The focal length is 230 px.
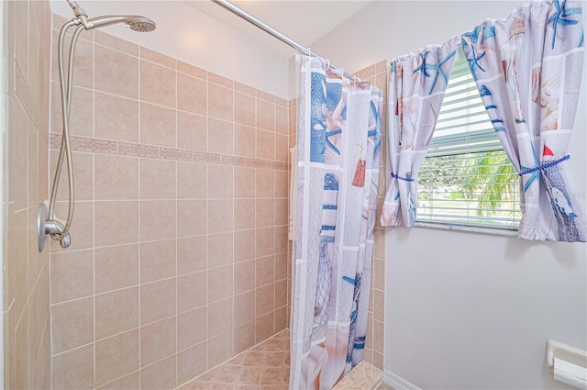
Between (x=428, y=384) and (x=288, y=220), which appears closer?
(x=428, y=384)

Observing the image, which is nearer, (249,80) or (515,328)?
(515,328)

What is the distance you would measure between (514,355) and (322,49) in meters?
2.22

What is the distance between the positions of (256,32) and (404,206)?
169 centimetres

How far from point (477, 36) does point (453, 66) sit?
154 millimetres

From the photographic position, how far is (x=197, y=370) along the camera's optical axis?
5.12ft

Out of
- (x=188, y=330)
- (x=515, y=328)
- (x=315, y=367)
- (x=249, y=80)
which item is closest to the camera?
(x=515, y=328)

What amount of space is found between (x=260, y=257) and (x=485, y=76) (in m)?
1.78

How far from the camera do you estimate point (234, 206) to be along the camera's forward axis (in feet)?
5.73

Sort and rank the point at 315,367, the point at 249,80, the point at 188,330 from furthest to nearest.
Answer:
the point at 249,80 → the point at 188,330 → the point at 315,367

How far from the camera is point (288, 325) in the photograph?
6.96ft

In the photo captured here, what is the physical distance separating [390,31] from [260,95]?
1.01 meters

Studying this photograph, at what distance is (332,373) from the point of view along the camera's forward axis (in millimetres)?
1321

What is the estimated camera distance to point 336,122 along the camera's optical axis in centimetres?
123

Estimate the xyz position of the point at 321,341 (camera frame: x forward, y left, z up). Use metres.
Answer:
(1.28, -0.15, -0.81)

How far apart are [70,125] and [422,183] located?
1.89m

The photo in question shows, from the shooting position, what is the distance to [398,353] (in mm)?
1427

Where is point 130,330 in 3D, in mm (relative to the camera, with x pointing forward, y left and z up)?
(1315, 922, -769)

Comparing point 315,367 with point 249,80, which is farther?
point 249,80

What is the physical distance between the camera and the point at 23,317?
486 mm

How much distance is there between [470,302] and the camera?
3.79 ft

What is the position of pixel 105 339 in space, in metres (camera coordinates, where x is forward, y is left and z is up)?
(1.23, 1.00, -0.76)

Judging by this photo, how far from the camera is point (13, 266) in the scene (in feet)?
1.31
